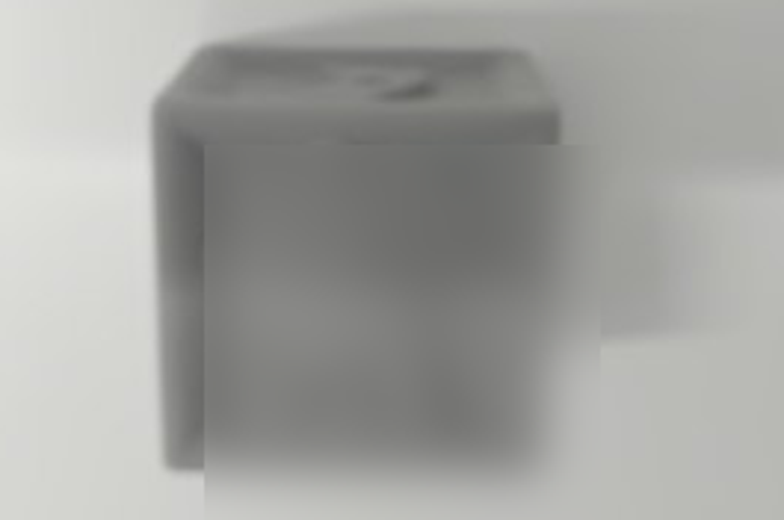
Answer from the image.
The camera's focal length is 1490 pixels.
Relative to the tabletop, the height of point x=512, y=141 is five centimetres.
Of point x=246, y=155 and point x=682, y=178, point x=682, y=178 is lower.
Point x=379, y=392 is five centimetres above the tabletop.
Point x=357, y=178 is five centimetres above the tabletop.
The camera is twenty-five centimetres above the tabletop.
